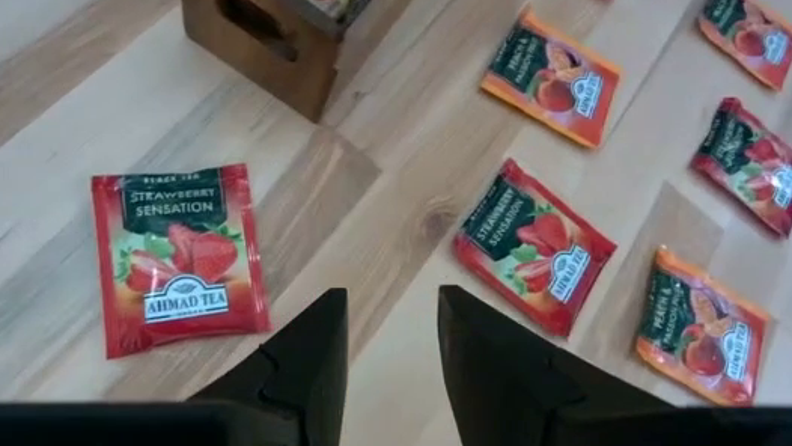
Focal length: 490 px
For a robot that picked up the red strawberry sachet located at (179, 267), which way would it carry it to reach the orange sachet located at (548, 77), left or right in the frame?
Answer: Right.
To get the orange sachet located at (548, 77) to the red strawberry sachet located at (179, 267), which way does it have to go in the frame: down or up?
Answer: Down.
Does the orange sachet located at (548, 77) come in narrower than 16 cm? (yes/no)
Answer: Yes.
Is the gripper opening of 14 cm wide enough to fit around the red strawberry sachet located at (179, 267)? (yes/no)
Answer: Yes.
